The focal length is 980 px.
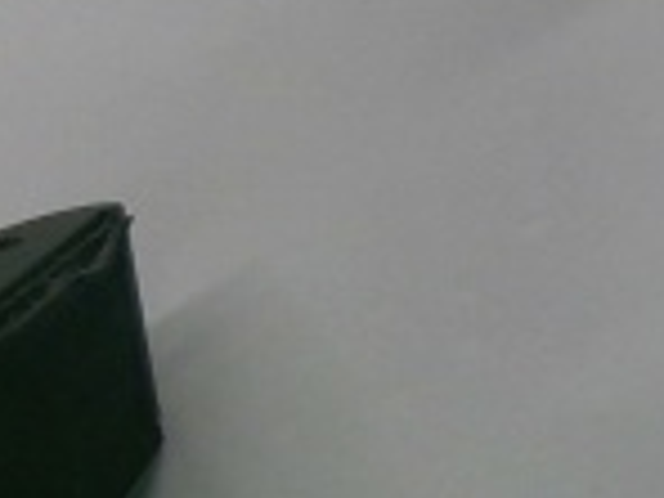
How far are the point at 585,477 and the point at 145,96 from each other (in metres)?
0.07

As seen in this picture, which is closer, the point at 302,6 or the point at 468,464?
the point at 468,464

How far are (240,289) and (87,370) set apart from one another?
1.13 inches

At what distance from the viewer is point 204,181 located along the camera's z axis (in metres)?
0.11

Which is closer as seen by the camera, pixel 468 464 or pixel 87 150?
pixel 468 464

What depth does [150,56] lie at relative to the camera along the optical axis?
12.2cm

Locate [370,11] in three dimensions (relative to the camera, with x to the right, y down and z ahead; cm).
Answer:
(0.5, -2.8, 11.9)

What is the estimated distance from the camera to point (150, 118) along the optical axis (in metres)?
0.12

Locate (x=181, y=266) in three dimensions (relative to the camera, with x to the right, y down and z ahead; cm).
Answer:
(-1.5, 0.2, 11.0)

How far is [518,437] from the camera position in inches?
3.75

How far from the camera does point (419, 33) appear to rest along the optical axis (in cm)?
11.6

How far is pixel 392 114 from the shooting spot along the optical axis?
113 mm

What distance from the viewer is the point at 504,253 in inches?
4.06

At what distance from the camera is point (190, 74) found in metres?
0.12

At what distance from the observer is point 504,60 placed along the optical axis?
11.2 centimetres

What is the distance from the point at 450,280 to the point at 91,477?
0.131ft

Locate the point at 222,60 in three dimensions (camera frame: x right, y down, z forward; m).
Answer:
(-0.012, -0.022, 0.120)
